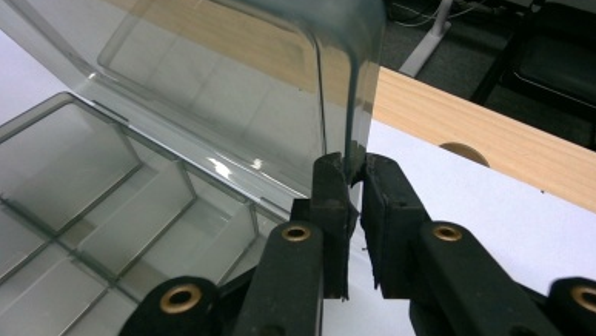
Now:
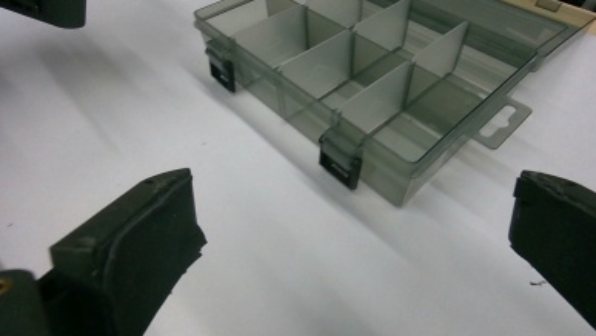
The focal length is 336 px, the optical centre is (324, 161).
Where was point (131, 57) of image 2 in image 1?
out of view
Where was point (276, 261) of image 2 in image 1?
out of view
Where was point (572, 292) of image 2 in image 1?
on the gripper
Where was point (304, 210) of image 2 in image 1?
out of view
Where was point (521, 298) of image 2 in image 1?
out of view
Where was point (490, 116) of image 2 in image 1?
out of view
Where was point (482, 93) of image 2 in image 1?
hidden
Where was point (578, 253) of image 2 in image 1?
on the gripper
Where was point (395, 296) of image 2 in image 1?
out of view
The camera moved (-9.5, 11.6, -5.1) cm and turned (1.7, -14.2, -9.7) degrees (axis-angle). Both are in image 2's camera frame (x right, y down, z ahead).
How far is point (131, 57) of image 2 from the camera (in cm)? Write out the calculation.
Match in image 1: out of view, so can't triangulate
Depth ≈ 27.4 cm
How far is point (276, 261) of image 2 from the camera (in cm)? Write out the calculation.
Match in image 1: out of view, so can't triangulate
Depth ≈ 16.5 cm
